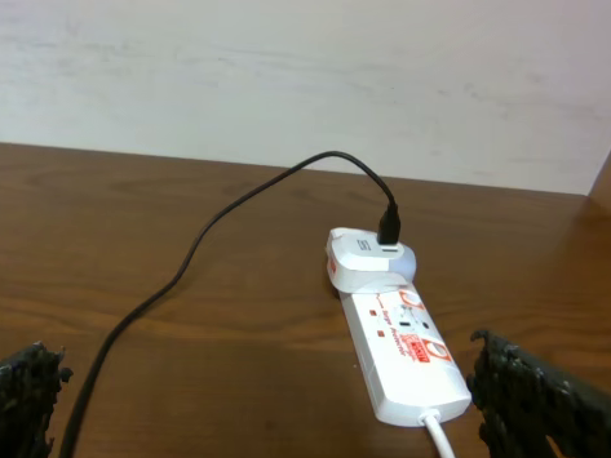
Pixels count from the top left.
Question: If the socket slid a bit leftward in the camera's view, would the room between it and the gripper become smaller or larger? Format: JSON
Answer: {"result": "smaller"}

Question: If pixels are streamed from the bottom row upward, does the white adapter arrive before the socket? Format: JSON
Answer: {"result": "no"}

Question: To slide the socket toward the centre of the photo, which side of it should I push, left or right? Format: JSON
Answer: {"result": "right"}

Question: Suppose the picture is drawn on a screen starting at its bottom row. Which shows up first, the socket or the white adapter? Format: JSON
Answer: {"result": "the socket"}

